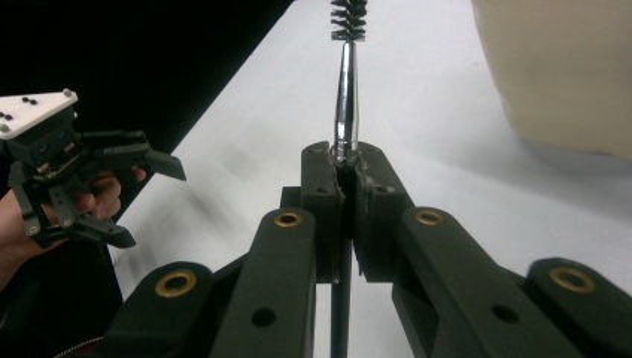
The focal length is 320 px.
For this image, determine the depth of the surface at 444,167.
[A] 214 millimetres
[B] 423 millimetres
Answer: [A]
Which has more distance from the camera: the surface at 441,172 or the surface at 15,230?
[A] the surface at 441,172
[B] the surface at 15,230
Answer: [B]
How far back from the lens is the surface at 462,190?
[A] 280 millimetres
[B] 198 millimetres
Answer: [B]
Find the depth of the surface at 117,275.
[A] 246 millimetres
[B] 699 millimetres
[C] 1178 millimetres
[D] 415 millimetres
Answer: [D]
